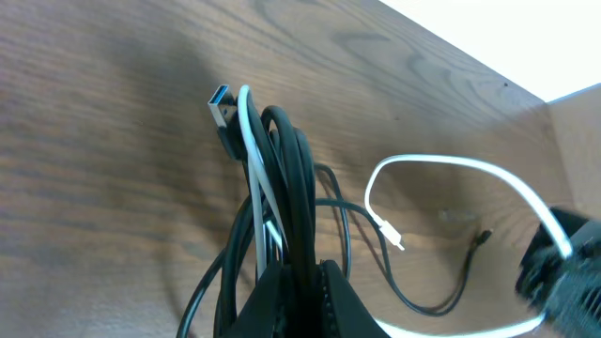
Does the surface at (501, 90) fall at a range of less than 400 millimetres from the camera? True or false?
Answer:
False.
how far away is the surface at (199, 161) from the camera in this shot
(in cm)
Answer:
23.3 centimetres.
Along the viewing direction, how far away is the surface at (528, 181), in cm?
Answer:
58.8 centimetres.
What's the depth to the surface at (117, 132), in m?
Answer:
0.205 metres.
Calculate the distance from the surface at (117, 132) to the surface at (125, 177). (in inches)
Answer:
1.2 inches.
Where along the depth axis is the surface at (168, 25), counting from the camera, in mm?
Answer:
246 millimetres.
